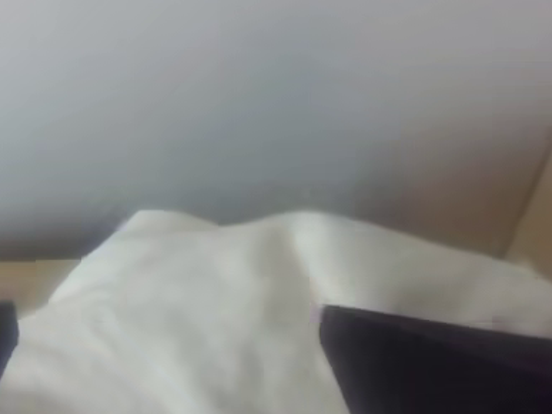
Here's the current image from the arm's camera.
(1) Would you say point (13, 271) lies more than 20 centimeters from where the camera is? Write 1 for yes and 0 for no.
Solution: 1
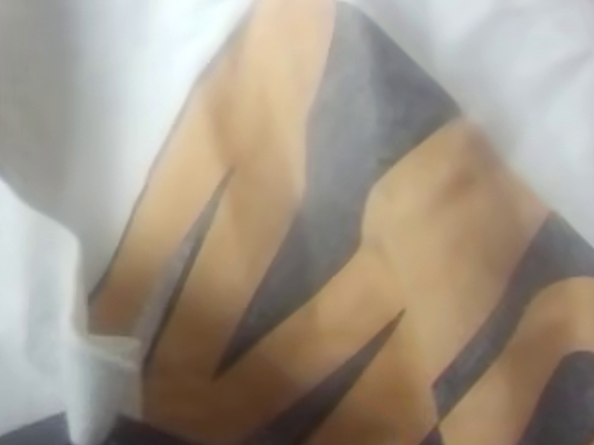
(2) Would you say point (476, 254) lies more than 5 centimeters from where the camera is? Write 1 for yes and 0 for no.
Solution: 1
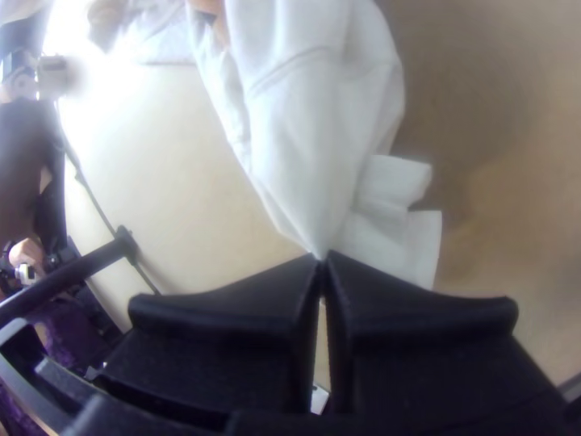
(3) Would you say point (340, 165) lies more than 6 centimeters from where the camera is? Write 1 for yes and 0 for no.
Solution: 1
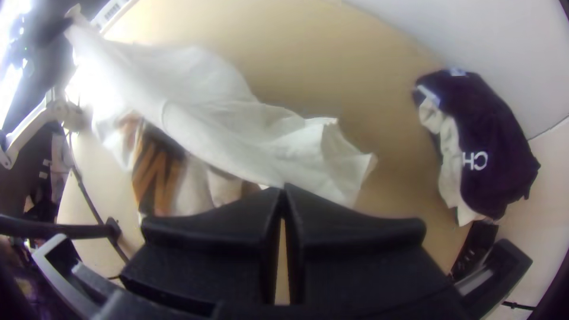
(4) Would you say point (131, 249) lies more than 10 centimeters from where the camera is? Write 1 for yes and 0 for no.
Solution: 1
